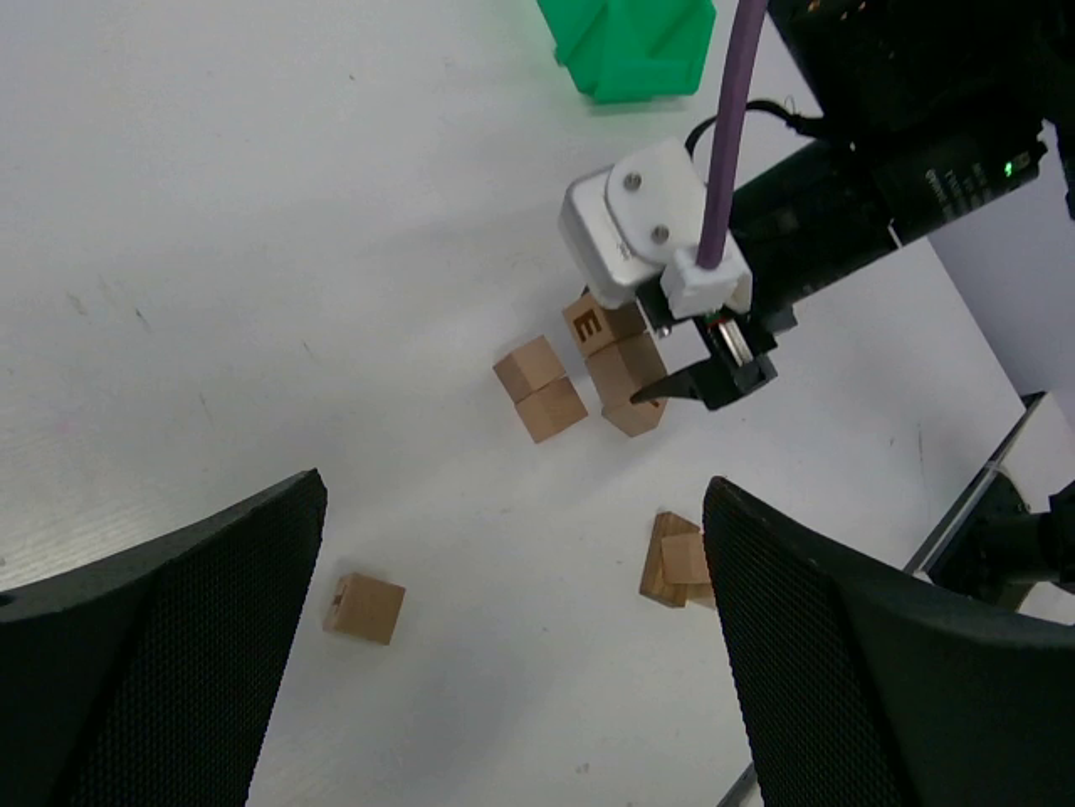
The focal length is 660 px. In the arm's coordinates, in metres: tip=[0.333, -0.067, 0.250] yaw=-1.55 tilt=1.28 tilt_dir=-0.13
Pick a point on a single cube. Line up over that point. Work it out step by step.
Single cube: pixel (365, 607)
Where the gripper would land: (321, 580)
Gap right in the image ~ 0.019 m
Gap up in the image ~ -0.014 m
Image right, in the arm's axes = (cos(yaw), sin(yaw)) = (cos(-1.55), sin(-1.55)) = (0.021, -1.000)
Image up, in the arm's axes = (-sin(yaw), cos(yaw)) = (1.000, 0.021)
Move = gap right * image right + gap up * image up = 0.019 * (0.021, -1.000) + (-0.014) * (1.000, 0.021) = (-0.014, -0.019) m
Goal = tip + move = (0.333, -0.067) + (-0.014, -0.019) = (0.319, -0.086) m
Length of the move = sqrt((-0.014)**2 + (-0.019)**2) = 0.024 m
Lined up to begin with (within 0.02 m)? 0.024 >= 0.02, so no
